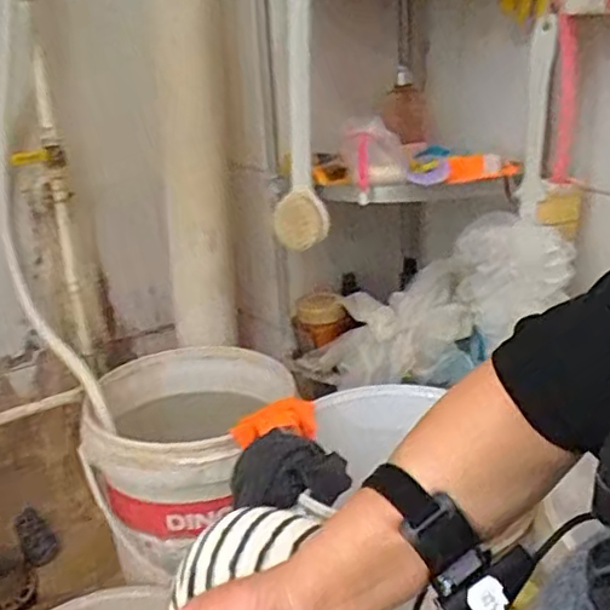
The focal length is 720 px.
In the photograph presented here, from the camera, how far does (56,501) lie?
1273 millimetres

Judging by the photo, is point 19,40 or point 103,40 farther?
point 103,40

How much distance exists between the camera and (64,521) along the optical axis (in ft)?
4.11

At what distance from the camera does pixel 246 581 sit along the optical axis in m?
0.42

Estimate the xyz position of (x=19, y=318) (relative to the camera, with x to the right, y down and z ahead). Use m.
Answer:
(-0.484, 0.024, 1.209)

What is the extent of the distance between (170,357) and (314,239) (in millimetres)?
316

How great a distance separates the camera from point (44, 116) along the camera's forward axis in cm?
108.1

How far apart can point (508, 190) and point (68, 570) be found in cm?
92.8

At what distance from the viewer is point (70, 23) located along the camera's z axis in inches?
41.47

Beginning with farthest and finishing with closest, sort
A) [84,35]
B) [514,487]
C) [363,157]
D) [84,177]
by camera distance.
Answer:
[84,177]
[84,35]
[363,157]
[514,487]

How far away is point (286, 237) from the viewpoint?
104.1cm

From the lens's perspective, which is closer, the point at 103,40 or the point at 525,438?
the point at 525,438

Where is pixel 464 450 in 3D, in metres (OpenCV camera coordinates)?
(0.098, 0.090, 0.439)

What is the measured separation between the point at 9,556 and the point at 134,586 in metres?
0.32

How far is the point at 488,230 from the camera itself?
1.01 m

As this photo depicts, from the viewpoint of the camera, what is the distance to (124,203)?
128.2 cm

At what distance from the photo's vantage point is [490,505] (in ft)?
1.45

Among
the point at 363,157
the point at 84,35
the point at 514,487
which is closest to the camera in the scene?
the point at 514,487

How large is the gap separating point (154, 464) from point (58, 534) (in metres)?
0.45

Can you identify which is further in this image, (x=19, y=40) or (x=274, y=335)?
(x=274, y=335)

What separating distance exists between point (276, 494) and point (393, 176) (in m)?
0.47

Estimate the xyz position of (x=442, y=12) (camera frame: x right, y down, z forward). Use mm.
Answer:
(217, -462, 1141)

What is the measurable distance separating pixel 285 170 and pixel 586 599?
0.87 meters
